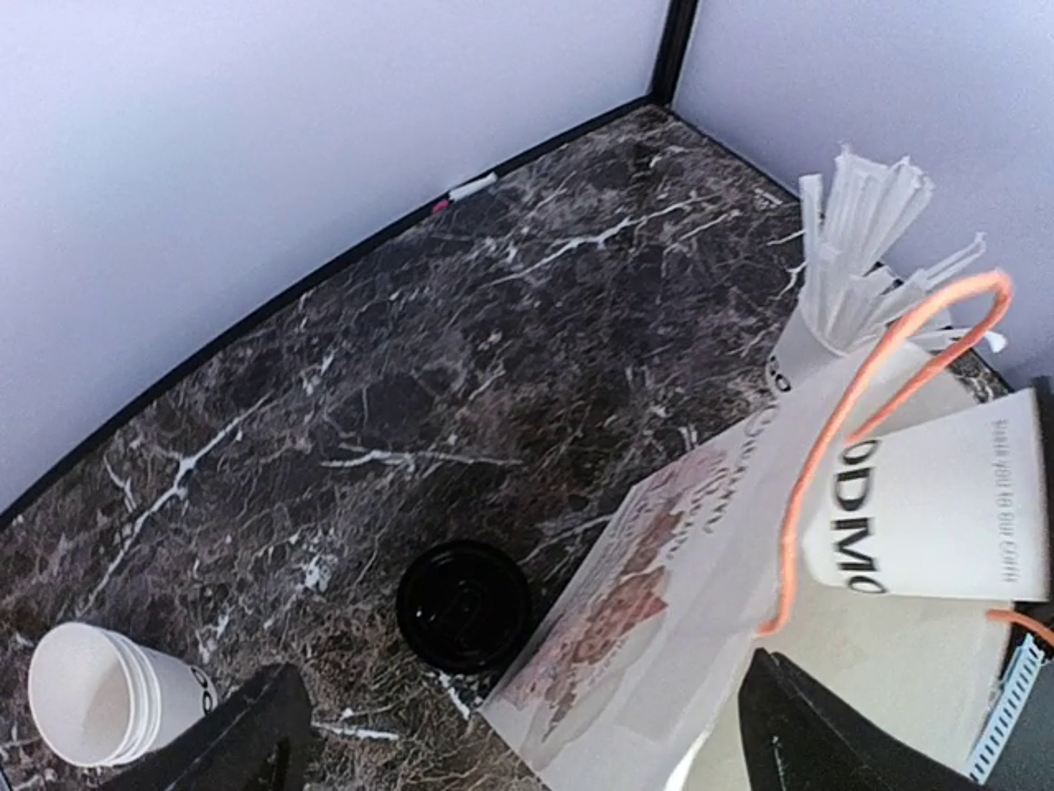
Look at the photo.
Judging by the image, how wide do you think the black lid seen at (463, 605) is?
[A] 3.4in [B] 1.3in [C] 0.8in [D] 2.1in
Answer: [A]
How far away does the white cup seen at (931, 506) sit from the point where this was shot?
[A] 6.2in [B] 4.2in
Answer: [A]
